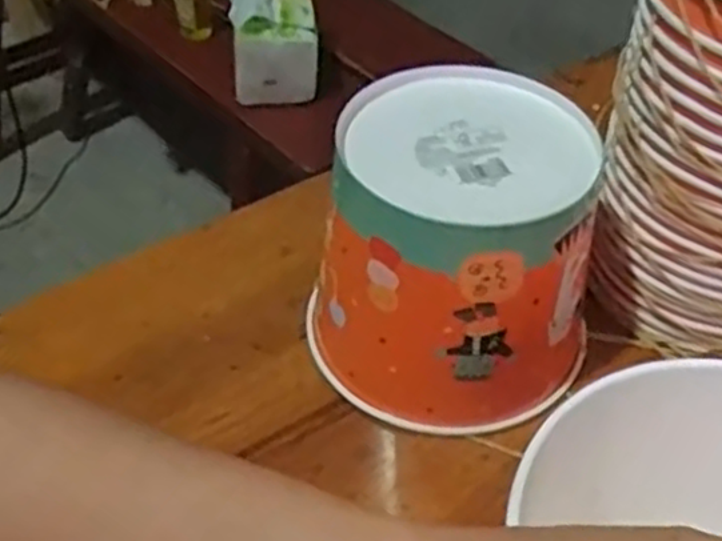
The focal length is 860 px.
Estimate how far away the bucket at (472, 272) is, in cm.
46.6
